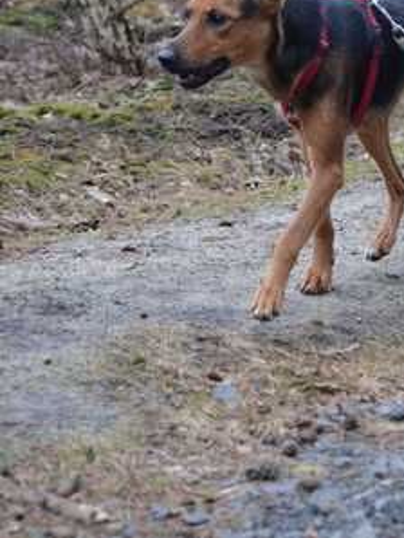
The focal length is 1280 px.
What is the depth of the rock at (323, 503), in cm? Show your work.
Endpoints: (308, 501), (338, 501)
Physical size: about 9.7 cm
Apparent size = 338 - 308 = 30 px
Distance = focal length * physical size / apparent size = 1280 * 9.7 / 30 = 413.9 cm
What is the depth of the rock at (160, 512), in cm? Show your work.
Endpoints: (150, 513), (173, 513)
Physical size: about 7.2 cm
Apparent size = 173 - 150 = 23 px
Distance = focal length * physical size / apparent size = 1280 * 7.2 / 23 = 400.7 cm
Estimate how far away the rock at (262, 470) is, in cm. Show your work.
Endpoints: (245, 472), (279, 473)
Physical size: about 11.5 cm
Apparent size = sqrt((279 - 245)^2 + (473 - 472)^2) = 34 px
Distance = focal length * physical size / apparent size = 1280 * 11.5 / 34 = 432.9 cm
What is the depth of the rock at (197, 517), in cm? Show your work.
Endpoints: (182, 518), (209, 518)
Physical size: about 8.3 cm
Apparent size = 209 - 182 = 27 px
Distance = focal length * physical size / apparent size = 1280 * 8.3 / 27 = 393.5 cm
